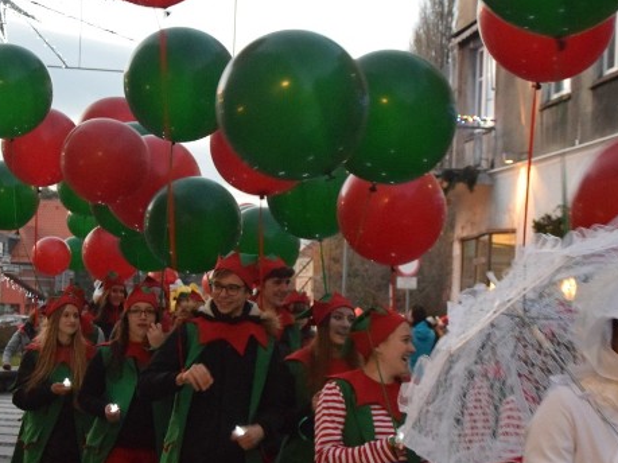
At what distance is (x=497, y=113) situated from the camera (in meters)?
25.3

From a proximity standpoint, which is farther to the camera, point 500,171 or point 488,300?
point 500,171

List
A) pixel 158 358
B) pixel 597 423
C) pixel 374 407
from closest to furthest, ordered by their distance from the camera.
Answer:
pixel 597 423, pixel 374 407, pixel 158 358

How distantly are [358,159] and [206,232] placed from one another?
66.2 inches

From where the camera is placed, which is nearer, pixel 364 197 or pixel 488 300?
pixel 488 300

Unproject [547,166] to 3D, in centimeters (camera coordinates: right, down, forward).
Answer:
(400, -109, 2216)

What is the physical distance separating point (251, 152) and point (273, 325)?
3.19 feet

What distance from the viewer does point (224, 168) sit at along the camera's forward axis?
340 inches

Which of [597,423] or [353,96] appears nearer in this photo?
[597,423]

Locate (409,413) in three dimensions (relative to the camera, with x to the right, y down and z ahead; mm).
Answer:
(329, 595, 4287)

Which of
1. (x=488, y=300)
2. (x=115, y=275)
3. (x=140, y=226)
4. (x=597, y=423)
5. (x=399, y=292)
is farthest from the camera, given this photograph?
(x=399, y=292)

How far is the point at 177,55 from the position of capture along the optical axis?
318 inches

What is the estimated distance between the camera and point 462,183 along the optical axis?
26.2 meters

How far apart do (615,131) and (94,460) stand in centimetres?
1373

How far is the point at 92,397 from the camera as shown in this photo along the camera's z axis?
23.7 ft

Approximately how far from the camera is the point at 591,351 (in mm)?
3590

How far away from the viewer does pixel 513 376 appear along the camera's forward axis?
4208 millimetres

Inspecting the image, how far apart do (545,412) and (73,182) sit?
595 centimetres

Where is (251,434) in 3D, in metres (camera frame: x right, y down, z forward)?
(-0.27, 0.96, 6.20)

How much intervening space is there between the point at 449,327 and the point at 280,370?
8.32 ft

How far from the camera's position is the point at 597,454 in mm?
3471

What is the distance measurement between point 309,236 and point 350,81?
110 inches

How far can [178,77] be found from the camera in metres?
8.01
